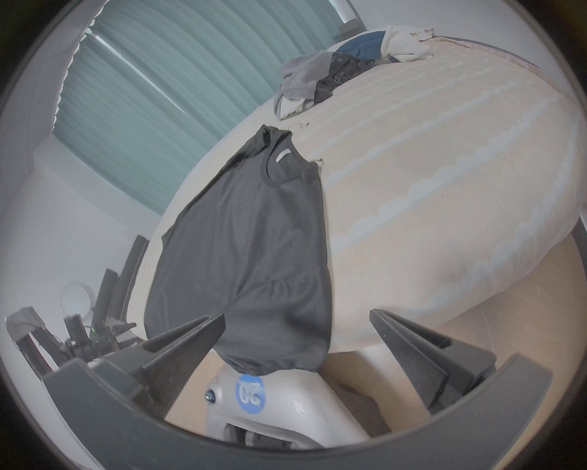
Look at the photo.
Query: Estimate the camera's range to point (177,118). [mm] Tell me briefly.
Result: I'd say 1160 mm.
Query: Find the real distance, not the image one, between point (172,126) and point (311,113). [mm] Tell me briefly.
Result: It's about 1816 mm.
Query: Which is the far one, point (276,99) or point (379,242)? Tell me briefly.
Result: The more distant is point (276,99).
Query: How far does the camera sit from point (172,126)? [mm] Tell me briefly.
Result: I'd estimate 1205 mm.
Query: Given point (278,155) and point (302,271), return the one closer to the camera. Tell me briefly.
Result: Pretty sure it's point (302,271).
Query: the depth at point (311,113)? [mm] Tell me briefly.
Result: Somewhere near 306 mm.
